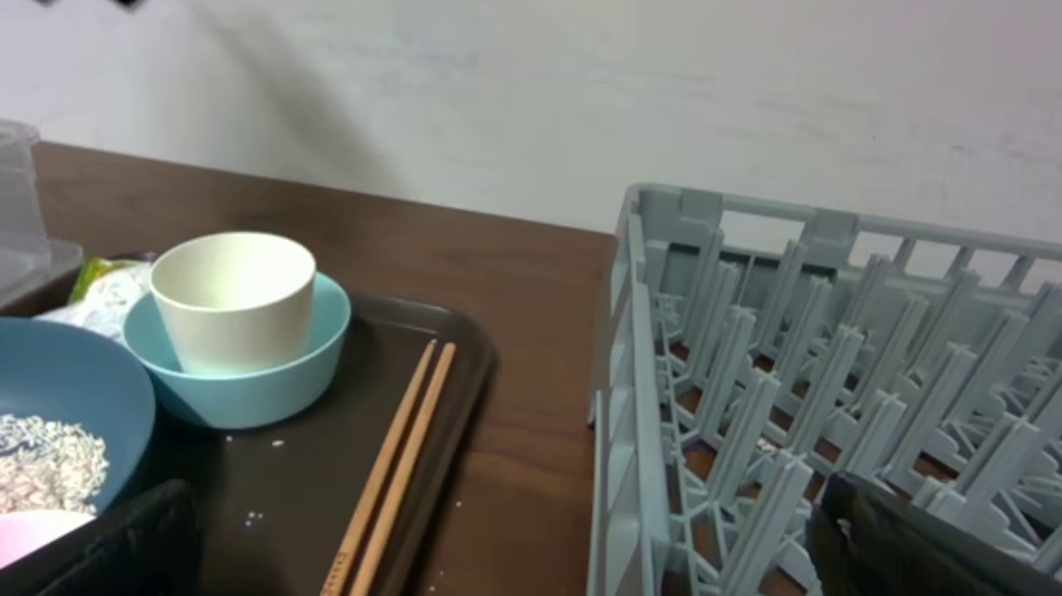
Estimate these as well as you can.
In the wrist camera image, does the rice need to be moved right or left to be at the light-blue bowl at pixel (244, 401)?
right

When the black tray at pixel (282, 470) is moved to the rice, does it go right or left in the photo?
left

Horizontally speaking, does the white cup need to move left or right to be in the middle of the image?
right

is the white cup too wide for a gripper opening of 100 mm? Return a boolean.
False

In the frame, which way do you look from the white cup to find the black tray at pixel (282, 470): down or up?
down

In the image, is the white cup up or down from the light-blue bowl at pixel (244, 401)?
up

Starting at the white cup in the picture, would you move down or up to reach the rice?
down

